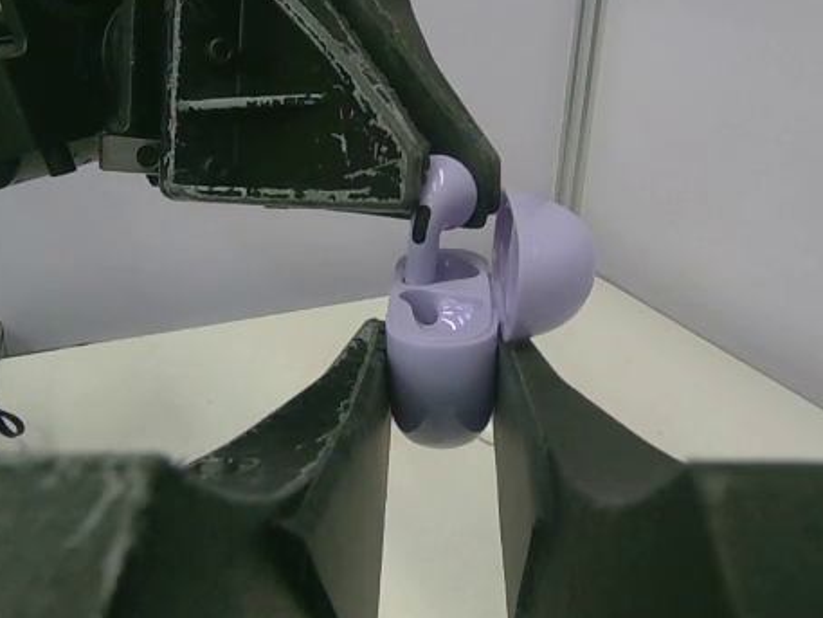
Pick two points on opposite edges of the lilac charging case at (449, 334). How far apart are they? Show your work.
Real span ~ 4.7 cm
Edge pixels: (392, 405), (556, 203)
Apparent span = sqrt((556 - 392)**2 + (405 - 203)**2) = 260 px
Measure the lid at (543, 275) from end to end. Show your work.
Real span ~ 2.4 cm
Edge pixels: (543, 199), (543, 332)
Apparent span = 332 - 199 = 133 px
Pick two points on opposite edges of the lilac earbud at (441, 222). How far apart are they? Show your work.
Real span ~ 2.6 cm
Edge pixels: (424, 284), (458, 162)
Apparent span = sqrt((458 - 424)**2 + (284 - 162)**2) = 127 px
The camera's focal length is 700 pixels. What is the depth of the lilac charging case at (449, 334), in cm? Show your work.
Distance = focal length * real span / apparent span = 700 * 4.7 / 260 = 12.7 cm
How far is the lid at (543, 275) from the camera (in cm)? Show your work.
Distance = focal length * real span / apparent span = 700 * 2.4 / 133 = 12.6 cm
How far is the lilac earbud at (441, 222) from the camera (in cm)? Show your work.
Distance = focal length * real span / apparent span = 700 * 2.6 / 127 = 14.3 cm
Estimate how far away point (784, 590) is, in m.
0.03
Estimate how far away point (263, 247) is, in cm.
84.7
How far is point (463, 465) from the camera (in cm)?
56.7
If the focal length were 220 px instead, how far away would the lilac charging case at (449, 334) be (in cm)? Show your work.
Distance = focal length * real span / apparent span = 220 * 4.7 / 260 = 4.0 cm
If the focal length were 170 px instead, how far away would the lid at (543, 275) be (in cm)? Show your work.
Distance = focal length * real span / apparent span = 170 * 2.4 / 133 = 3.1 cm
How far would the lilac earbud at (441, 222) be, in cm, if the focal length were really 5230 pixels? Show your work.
Distance = focal length * real span / apparent span = 5230 * 2.6 / 127 = 107.1 cm
